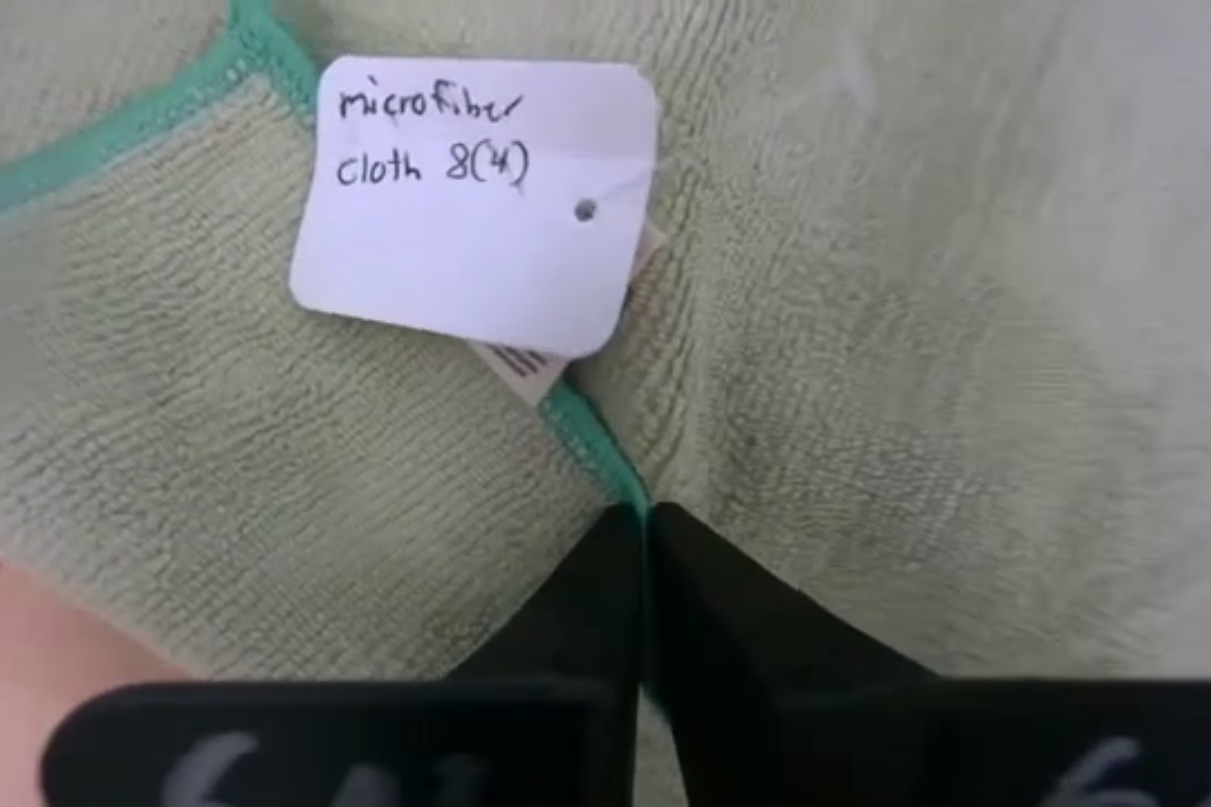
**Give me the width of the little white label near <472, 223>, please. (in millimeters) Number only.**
48

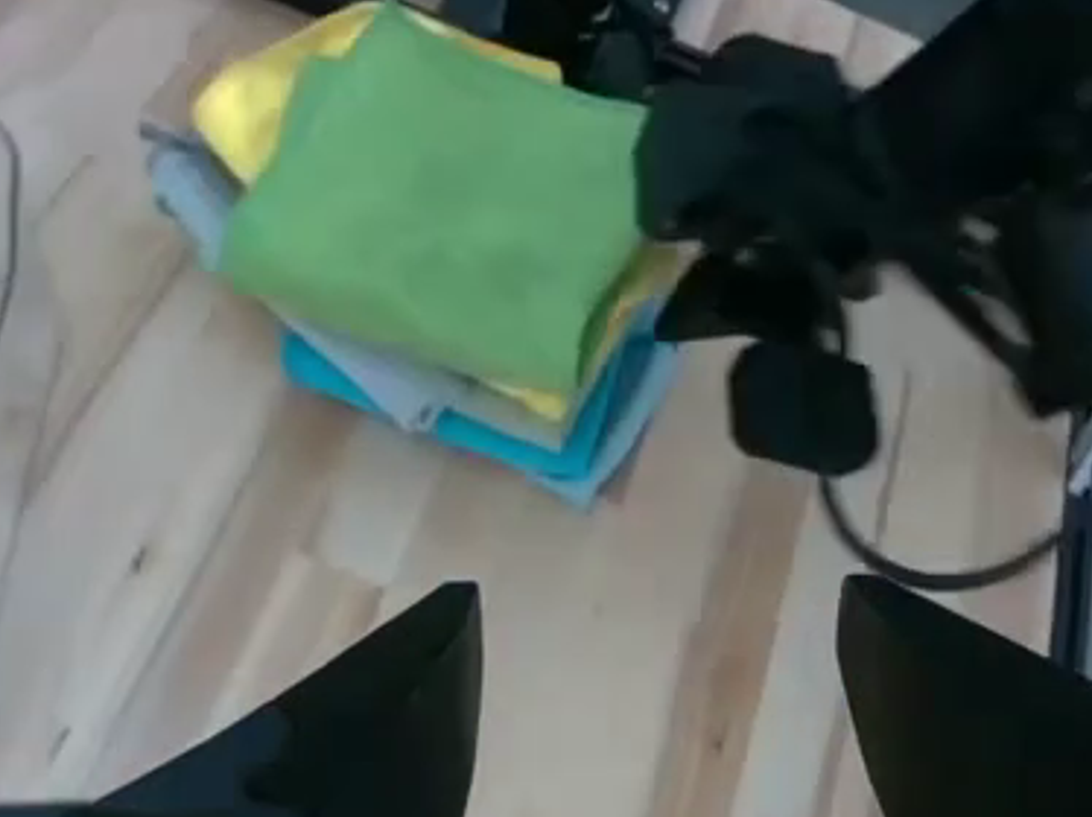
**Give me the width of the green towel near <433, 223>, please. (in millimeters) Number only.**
145

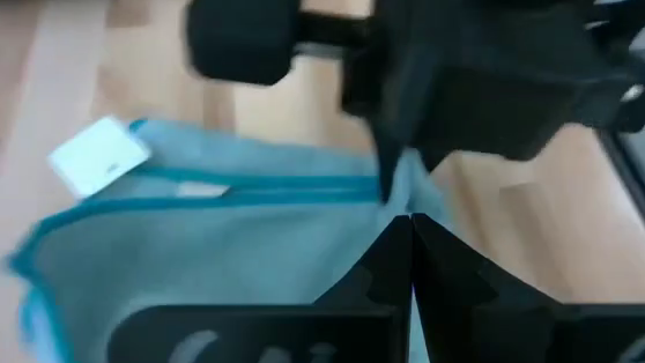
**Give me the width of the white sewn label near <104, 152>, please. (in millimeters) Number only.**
46

